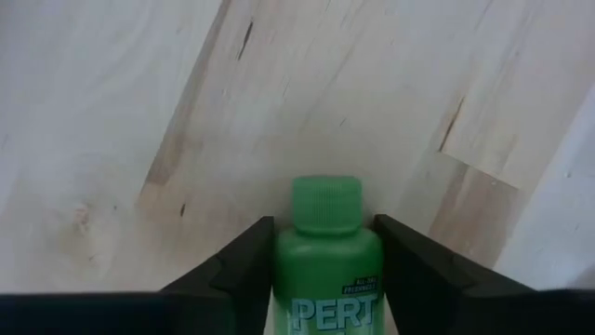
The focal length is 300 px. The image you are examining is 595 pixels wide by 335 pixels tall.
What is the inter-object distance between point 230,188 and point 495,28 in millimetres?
111

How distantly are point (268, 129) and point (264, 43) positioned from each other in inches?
1.21

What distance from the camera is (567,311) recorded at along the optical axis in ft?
0.123

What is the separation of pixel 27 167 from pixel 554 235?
199mm

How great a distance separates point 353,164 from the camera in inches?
4.36

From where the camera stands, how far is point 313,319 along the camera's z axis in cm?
8.9

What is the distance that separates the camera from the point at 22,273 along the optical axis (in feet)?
0.380

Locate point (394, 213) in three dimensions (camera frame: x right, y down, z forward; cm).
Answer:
(3.5, 1.6, 11.2)

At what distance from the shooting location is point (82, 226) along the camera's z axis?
0.374 feet

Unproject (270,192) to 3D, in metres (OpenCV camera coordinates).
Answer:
(-0.011, 0.008, 0.112)

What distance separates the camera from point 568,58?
10.5 cm

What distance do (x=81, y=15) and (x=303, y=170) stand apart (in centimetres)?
9.7

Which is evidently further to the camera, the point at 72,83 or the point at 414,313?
the point at 72,83

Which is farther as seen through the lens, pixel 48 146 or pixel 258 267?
pixel 48 146

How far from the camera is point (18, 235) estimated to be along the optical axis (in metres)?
0.114

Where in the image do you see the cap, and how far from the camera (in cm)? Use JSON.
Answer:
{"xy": [325, 205], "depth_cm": 9.1}

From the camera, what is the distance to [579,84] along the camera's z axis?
106mm

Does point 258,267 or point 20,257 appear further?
point 20,257
